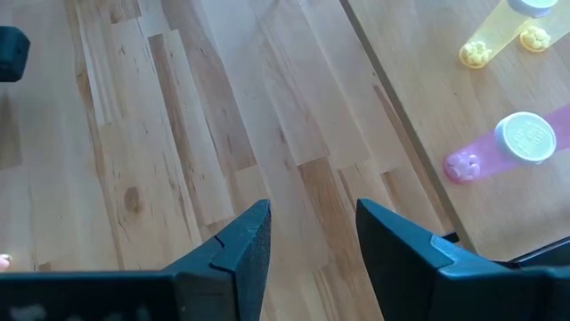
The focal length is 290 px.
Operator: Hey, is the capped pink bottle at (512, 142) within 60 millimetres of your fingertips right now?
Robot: nope
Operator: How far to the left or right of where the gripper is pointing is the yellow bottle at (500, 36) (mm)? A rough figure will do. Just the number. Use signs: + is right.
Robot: 133
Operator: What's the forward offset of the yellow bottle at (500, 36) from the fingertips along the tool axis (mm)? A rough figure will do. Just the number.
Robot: 118
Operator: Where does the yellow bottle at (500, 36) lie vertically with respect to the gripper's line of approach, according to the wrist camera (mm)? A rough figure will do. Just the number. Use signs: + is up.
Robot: 67
